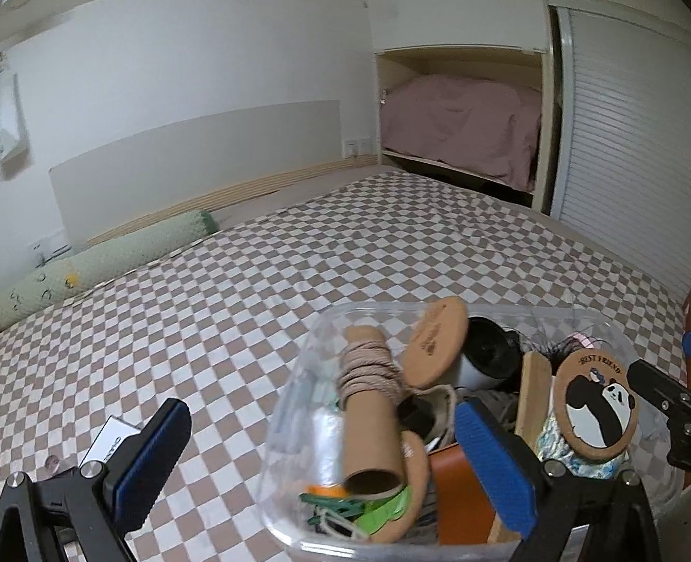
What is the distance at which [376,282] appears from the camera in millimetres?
727

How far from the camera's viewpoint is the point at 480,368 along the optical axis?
9.67 inches

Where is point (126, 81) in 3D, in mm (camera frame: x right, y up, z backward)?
(-679, 674, -691)

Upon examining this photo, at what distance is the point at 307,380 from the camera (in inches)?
10.83

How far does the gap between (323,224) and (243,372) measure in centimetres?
59.2

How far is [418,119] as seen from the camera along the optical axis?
1238 millimetres

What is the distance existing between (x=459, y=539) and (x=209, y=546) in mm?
298

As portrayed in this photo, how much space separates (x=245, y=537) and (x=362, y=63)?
1.62 meters

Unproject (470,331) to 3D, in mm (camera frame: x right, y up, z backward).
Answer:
(115, -45, -273)

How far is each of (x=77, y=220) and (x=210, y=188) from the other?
1.673ft

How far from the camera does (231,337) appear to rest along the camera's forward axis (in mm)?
589

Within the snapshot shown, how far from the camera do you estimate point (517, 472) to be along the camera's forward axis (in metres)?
0.06

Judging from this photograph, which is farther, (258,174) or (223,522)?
(258,174)

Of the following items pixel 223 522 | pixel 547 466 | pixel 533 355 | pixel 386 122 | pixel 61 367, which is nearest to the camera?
pixel 547 466

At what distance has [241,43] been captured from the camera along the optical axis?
2.868 ft

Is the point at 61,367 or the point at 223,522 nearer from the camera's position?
the point at 223,522

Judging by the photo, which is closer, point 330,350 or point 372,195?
point 330,350

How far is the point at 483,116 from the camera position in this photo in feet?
3.27

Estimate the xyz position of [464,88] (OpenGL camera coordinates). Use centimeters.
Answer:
(48.9, 78.1, -104.5)

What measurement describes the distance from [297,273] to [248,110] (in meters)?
0.71

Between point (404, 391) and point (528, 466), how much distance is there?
0.673 ft

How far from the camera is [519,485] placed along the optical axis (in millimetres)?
61

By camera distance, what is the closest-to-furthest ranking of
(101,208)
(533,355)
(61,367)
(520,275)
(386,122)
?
(533,355)
(61,367)
(520,275)
(101,208)
(386,122)
